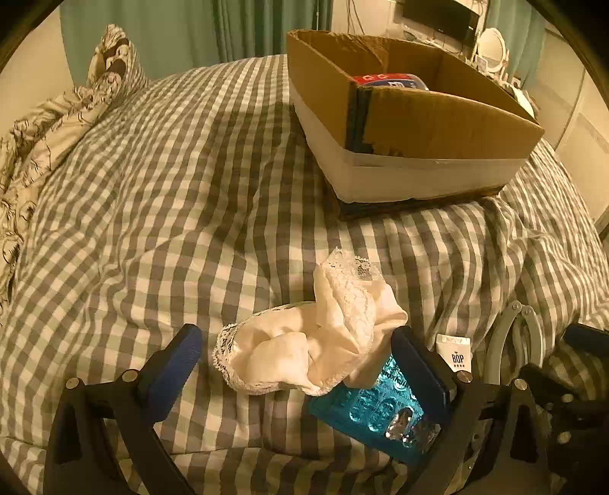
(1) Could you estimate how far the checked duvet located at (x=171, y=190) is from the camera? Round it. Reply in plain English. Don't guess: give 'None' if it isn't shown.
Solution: 18 cm.
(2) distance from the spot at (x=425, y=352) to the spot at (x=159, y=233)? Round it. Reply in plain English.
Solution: It comes to 18 cm.
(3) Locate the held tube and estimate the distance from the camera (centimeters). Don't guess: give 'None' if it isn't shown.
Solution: None
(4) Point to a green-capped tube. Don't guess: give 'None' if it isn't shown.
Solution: None
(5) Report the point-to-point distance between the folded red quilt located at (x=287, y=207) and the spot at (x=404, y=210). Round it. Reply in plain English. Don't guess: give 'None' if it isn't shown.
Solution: None
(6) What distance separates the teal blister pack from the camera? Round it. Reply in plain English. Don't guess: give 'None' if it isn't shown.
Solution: 11 cm from the camera.
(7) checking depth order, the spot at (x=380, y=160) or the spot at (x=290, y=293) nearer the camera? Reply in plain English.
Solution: The spot at (x=380, y=160) is closer to the camera.
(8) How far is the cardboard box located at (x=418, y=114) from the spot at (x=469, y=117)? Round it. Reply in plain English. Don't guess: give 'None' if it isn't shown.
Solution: I get 4 cm.
